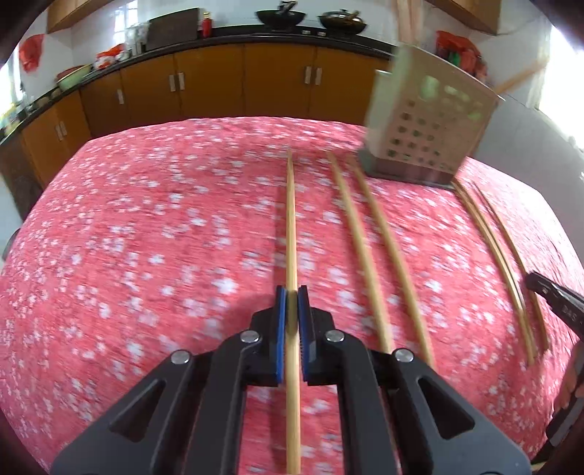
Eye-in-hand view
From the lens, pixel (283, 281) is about 13.9 cm away.
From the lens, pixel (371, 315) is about 12.8 cm away.
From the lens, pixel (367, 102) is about 114.9 cm away.
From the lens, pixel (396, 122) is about 17.1 cm away.
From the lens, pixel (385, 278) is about 14.5 cm away.
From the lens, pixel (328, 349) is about 6.9 cm away.
